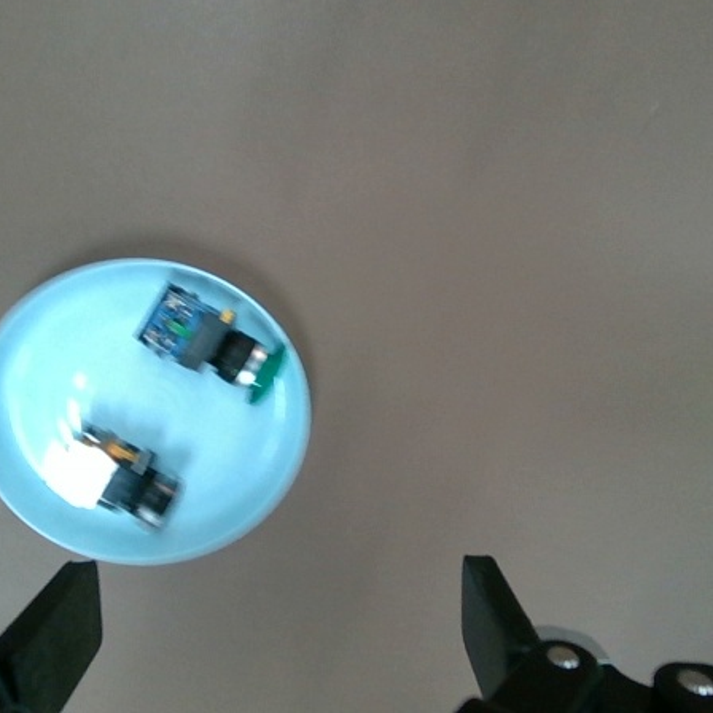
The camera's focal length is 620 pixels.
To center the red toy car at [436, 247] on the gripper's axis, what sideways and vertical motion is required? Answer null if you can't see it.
null
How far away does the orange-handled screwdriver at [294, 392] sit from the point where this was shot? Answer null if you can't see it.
null
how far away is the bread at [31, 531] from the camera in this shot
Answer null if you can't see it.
null
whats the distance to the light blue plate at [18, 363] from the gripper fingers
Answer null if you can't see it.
around 245 millimetres
